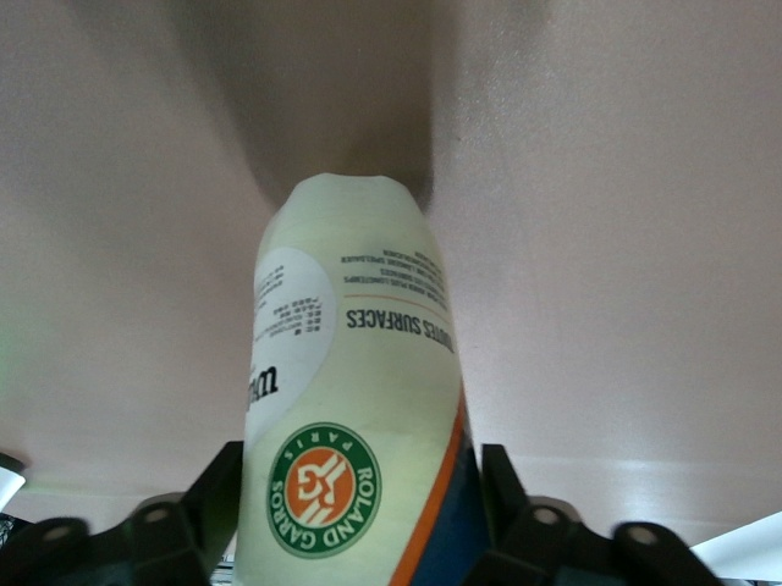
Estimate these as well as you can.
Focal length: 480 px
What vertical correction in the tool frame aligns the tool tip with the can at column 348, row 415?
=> 38 millimetres up.
